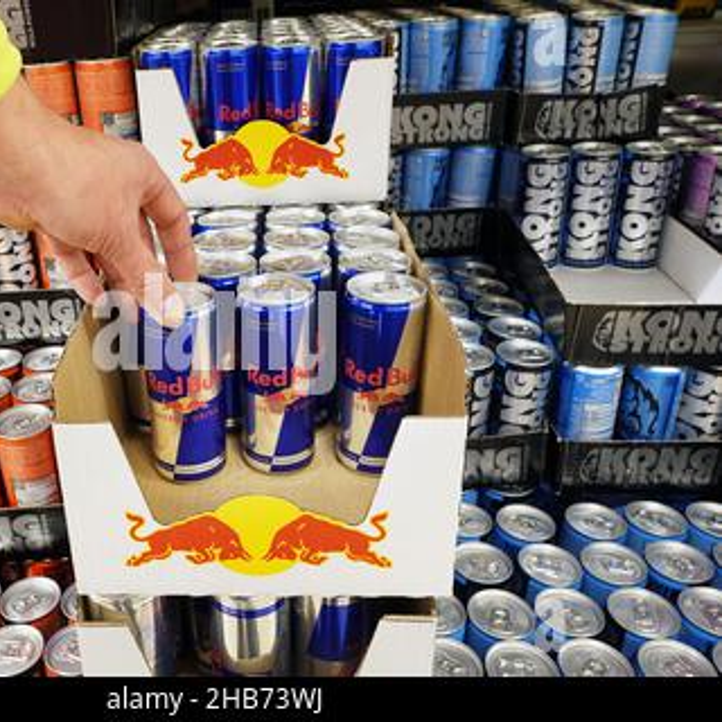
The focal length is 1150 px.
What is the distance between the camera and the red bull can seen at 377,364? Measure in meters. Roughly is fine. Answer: around 0.67 m
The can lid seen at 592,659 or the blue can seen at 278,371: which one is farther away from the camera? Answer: the can lid
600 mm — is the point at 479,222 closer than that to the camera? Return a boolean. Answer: false
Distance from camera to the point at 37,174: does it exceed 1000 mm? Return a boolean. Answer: false
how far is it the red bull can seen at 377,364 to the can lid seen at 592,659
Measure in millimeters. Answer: around 341 mm
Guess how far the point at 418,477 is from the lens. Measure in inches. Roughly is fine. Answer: around 25 in
